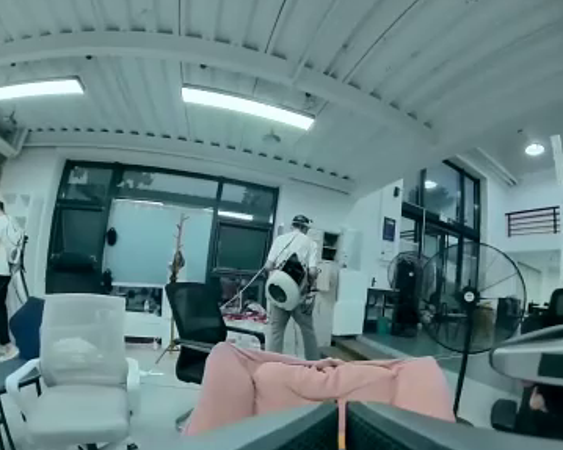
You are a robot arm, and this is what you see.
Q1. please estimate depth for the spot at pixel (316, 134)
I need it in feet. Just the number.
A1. 10.4

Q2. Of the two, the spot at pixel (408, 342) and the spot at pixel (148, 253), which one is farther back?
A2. spot at pixel (148, 253)

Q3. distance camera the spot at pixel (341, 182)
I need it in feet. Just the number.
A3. 13.9

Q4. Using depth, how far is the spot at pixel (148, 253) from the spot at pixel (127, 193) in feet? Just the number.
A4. 3.3

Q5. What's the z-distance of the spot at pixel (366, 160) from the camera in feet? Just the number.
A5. 11.6

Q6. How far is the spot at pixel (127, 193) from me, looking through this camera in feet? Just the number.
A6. 12.4

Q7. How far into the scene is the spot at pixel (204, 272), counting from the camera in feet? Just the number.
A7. 12.6

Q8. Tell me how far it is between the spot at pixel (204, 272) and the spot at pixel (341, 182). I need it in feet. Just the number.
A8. 9.1

